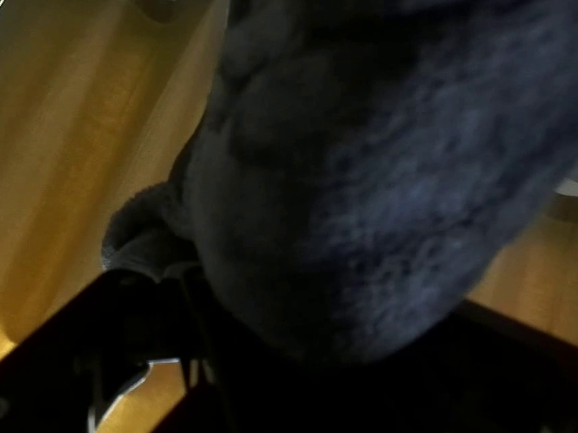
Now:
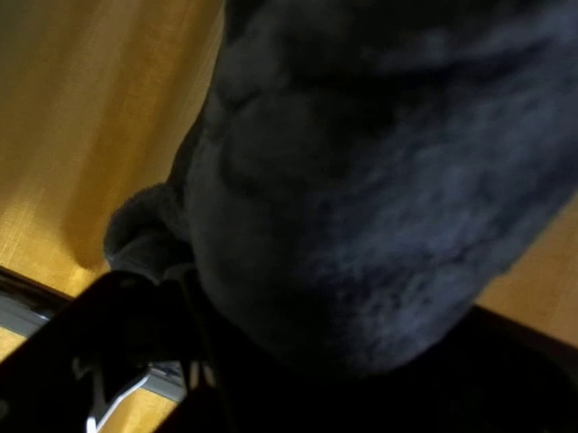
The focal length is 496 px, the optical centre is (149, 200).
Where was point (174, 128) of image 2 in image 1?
[109, 210]
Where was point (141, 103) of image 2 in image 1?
[80, 186]
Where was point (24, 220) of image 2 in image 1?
out of view
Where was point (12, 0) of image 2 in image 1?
out of view
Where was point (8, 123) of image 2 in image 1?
out of view
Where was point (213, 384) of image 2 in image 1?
on the gripper
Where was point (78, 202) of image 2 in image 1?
[12, 277]
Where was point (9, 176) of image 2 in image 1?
out of view
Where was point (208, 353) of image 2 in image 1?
on the gripper
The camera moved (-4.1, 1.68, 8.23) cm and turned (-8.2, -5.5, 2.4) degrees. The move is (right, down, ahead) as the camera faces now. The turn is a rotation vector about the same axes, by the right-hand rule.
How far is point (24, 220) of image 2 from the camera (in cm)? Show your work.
In image 1: out of view, so can't triangulate
Depth by eye: about 106.7 cm
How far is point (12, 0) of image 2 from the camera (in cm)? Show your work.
In image 1: out of view, so can't triangulate
Depth by eye: about 109.5 cm
